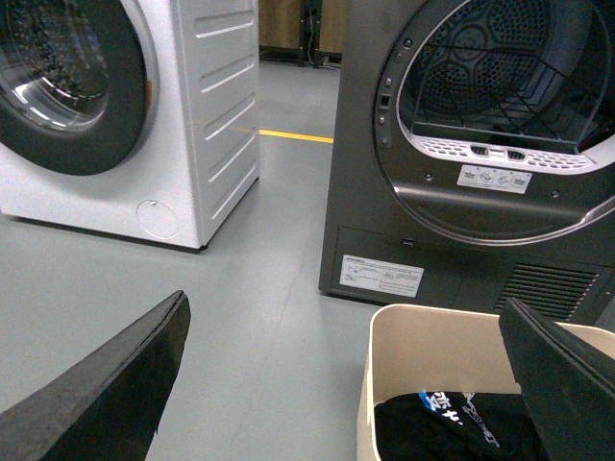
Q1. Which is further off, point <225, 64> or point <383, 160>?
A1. point <225, 64>

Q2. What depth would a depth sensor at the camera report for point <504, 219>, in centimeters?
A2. 71.2 cm

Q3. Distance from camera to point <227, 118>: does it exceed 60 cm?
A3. yes

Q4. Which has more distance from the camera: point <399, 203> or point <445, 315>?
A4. point <399, 203>

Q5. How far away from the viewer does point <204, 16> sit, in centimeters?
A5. 79.4 cm

